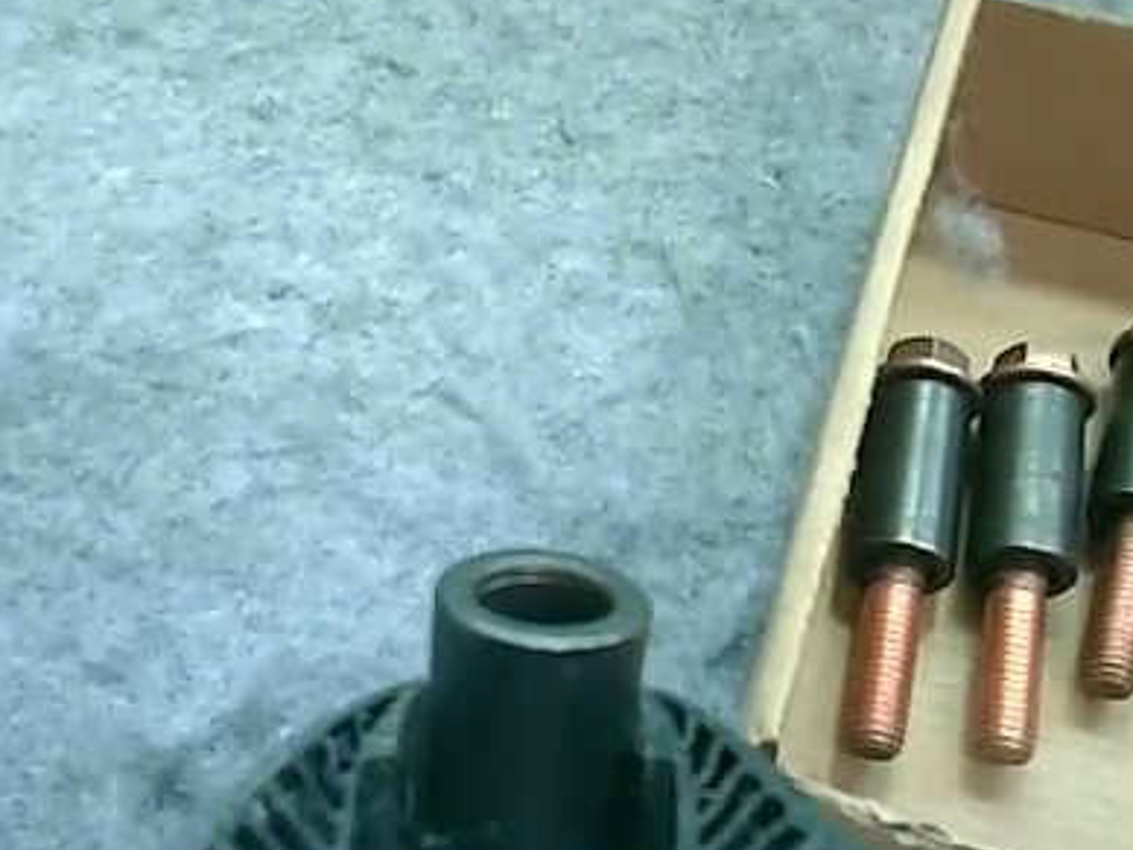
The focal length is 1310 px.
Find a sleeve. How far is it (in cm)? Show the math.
Pixel: (535, 693)
Edges: (405, 763), (638, 779)
Span in pixels = √((638 − 405)² + (779 − 763)²) = 234 px
Actual span ≈ 2.1 cm
Depth = focal length × actual span / span in pixels = 1310 × 2.1 / 234 = 11.8 cm
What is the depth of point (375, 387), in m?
0.242
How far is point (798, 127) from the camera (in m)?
0.284
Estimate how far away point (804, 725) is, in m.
0.209
